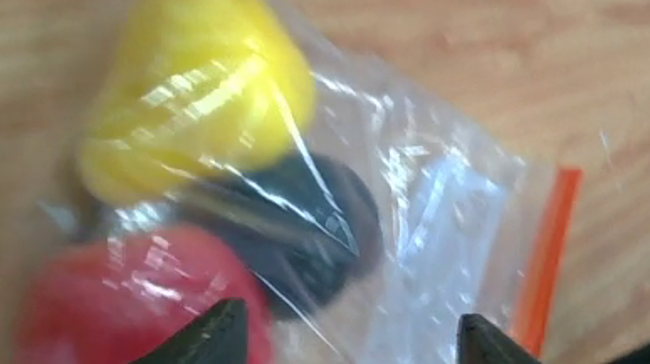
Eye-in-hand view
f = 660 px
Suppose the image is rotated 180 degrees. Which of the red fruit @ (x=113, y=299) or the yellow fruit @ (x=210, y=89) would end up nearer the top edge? The red fruit
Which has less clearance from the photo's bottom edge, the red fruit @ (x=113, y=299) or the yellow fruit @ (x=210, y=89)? The red fruit
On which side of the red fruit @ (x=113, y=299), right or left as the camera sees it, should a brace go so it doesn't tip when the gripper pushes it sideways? Left
